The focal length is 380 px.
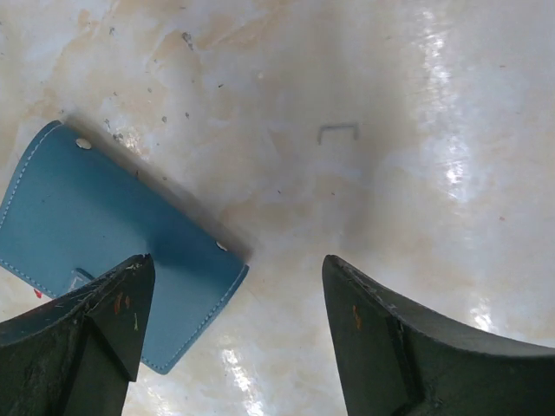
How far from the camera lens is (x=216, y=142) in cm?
15.0

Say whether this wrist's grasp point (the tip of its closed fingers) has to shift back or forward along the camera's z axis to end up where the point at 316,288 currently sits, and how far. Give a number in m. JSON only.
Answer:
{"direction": "forward", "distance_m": 0.023}

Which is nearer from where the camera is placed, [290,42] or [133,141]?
[290,42]

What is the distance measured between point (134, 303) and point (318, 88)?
9.8 cm

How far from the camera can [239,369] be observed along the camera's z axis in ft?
0.652

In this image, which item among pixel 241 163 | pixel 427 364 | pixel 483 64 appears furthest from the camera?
pixel 241 163

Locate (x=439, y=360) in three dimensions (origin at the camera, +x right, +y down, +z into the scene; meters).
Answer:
(0.026, 0.025, 0.063)

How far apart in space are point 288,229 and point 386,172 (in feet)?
0.149

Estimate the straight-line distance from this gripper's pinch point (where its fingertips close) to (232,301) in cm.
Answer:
4.1

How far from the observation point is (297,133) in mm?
144

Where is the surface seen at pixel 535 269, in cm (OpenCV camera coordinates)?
(9.9, 2.4, 15.3)

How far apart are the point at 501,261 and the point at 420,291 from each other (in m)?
0.033

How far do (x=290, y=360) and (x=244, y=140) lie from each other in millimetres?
114

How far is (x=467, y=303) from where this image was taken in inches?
6.41

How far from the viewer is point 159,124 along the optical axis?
151 millimetres

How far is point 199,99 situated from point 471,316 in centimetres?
14.4

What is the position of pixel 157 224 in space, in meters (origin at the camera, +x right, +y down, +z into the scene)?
(-0.051, 0.007, 0.156)

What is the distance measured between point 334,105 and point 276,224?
54mm

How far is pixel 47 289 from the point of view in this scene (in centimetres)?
16.7

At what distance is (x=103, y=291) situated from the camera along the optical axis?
0.097 m

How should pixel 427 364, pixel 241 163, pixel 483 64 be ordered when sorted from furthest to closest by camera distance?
1. pixel 241 163
2. pixel 483 64
3. pixel 427 364

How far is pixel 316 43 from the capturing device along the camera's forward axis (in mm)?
131

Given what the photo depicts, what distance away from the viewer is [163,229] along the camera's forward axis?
0.157m

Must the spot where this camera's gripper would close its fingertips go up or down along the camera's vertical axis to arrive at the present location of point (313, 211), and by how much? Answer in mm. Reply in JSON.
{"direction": "up", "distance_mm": 20}

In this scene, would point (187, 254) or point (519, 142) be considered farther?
point (187, 254)

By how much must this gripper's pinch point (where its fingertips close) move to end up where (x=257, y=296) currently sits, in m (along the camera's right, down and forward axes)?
(0.007, 0.021, 0.030)
